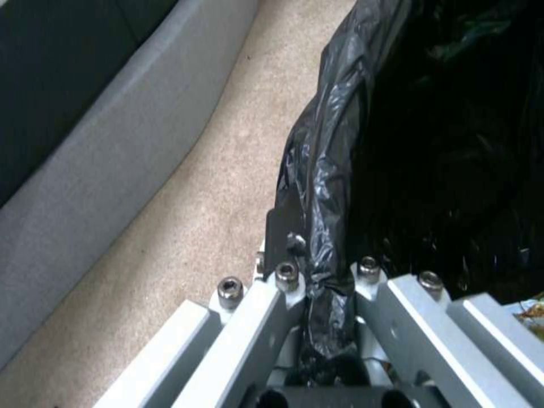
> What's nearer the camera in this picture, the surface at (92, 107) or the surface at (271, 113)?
the surface at (92, 107)
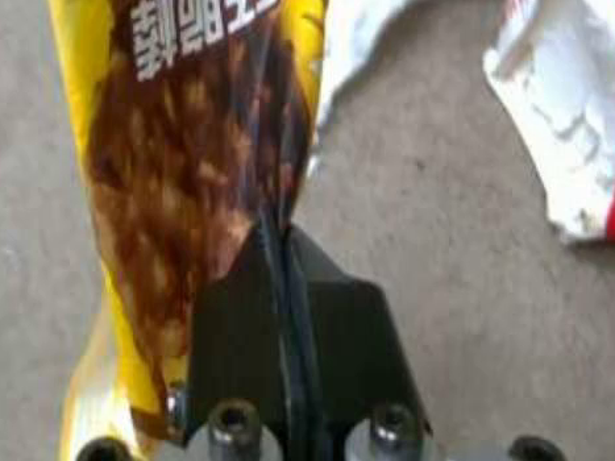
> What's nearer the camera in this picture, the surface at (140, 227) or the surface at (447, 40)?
the surface at (140, 227)
